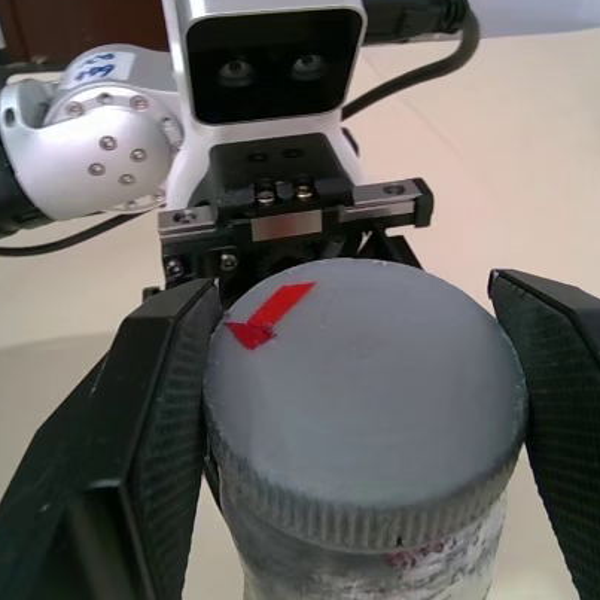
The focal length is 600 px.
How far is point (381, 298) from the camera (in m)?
0.100
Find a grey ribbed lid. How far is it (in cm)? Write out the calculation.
Location: (368, 429)
Opposite edges: (206, 392), (524, 418)
Span in the image = sqrt((524 - 206)**2 + (418 - 392)**2) = 319 px
Actual span ~ 4.4 cm
Distance = focal length * actual span / span in the image = 600 * 4.4 / 319 = 8.3 cm
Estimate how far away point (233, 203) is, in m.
0.144
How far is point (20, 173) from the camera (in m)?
0.220
